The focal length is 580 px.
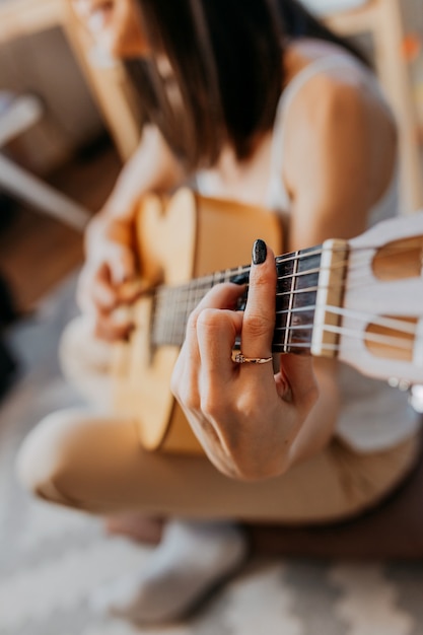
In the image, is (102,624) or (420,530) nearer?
(420,530)

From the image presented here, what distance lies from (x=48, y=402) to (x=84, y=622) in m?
0.57

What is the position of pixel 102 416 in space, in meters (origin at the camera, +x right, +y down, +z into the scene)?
(-0.14, 0.13, 0.75)

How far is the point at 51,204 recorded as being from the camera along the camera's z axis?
74.5 inches

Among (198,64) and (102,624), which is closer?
(198,64)

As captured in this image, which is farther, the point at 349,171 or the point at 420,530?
the point at 420,530

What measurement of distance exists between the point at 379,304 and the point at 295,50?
1.43ft

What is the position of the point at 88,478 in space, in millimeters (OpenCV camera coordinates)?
(-147, 193, 696)

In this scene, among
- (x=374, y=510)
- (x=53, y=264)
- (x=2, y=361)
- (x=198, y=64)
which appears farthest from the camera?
(x=53, y=264)

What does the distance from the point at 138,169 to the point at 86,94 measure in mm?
1154

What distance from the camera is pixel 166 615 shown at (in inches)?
32.5

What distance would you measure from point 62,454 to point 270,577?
14.4 inches

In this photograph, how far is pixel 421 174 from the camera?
134 cm

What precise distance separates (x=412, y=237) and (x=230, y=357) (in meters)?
0.13

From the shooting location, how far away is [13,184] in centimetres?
188

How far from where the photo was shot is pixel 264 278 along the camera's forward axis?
1.12 feet

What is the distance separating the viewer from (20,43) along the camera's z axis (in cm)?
191

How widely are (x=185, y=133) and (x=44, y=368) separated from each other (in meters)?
0.89

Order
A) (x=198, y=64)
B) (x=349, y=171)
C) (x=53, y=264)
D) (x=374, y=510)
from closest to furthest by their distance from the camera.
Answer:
(x=349, y=171) → (x=198, y=64) → (x=374, y=510) → (x=53, y=264)

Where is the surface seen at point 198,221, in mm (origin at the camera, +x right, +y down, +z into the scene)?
(-14, -102, 621)

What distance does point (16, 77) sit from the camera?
201cm

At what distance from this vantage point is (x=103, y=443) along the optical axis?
704 millimetres

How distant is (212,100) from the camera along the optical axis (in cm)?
66
